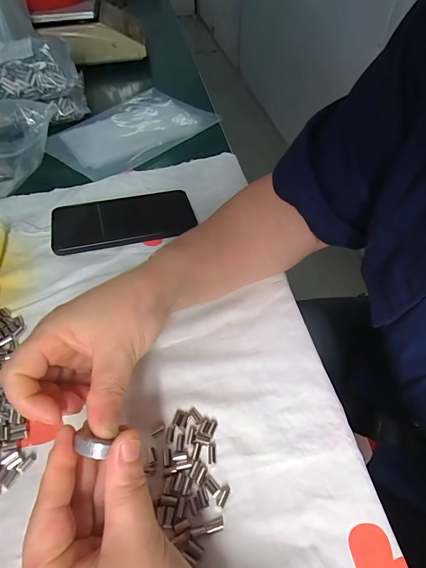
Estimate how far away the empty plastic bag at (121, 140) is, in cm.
54.6
